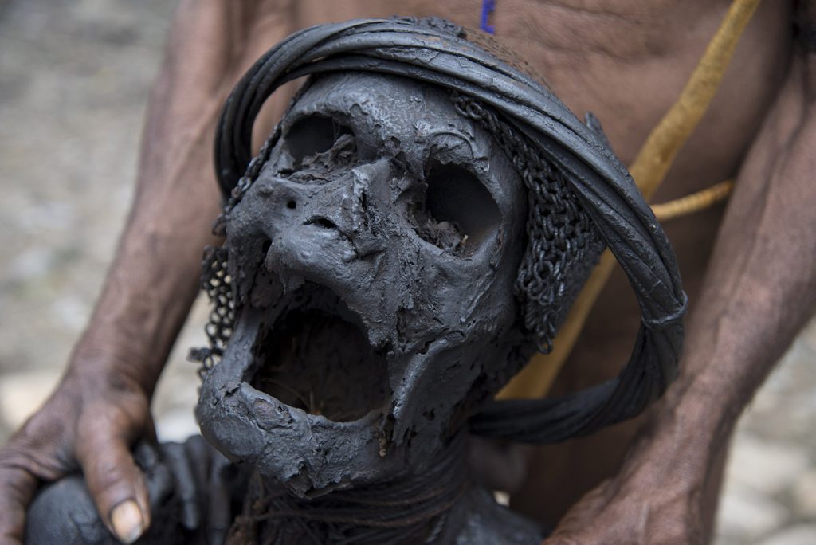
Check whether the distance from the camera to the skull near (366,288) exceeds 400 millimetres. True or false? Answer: True.
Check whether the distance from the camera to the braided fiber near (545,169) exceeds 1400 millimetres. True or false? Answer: False.
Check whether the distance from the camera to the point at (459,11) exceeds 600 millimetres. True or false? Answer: True.
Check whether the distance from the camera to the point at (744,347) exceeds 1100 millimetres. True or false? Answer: False.
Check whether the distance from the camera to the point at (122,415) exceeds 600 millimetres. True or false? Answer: True.
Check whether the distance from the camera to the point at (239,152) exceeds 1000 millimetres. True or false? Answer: False.
